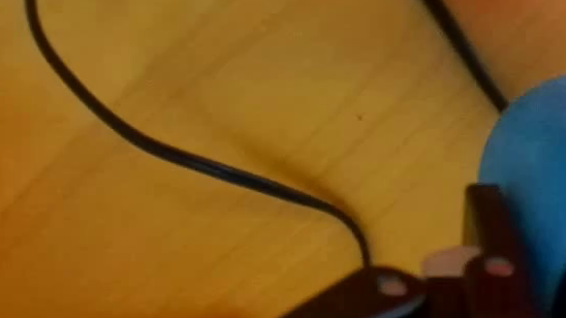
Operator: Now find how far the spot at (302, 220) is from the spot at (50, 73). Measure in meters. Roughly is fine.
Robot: approx. 0.09 meters
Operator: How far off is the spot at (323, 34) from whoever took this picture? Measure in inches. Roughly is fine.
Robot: approx. 9 inches
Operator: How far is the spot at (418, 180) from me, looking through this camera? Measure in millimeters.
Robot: approx. 260 millimeters
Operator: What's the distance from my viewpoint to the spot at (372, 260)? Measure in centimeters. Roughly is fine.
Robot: approx. 27 centimeters
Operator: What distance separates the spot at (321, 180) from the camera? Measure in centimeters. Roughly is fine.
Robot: approx. 26 centimeters
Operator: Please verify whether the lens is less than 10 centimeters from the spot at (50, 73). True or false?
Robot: false
